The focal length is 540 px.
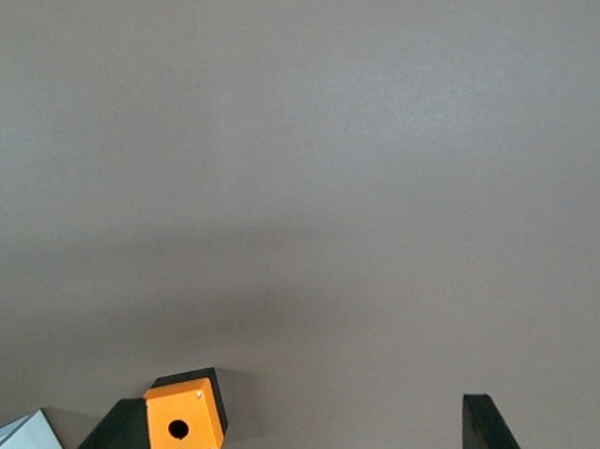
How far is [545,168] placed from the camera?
0.59 m

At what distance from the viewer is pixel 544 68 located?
1.889 ft

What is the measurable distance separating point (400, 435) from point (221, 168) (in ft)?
1.26

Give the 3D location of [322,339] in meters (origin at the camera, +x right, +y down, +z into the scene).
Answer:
(0.027, 0.136, 0.634)

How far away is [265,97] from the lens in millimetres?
598

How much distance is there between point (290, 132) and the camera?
60.2 centimetres

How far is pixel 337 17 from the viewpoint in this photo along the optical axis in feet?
1.91

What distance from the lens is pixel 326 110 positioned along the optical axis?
59.6cm

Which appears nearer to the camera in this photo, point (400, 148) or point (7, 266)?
point (400, 148)

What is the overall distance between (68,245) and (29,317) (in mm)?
98

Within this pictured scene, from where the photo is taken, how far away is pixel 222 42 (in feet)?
1.94

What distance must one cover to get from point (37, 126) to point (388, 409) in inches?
20.54

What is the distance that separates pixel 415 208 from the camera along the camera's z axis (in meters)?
0.61

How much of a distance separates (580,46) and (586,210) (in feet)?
0.61

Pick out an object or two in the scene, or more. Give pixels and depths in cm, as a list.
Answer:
- orange box [185,422]: 58.8 cm

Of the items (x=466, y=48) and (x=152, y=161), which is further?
(x=152, y=161)

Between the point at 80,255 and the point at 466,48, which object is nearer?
the point at 466,48

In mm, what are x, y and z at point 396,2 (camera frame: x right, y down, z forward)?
(107, -246, 576)
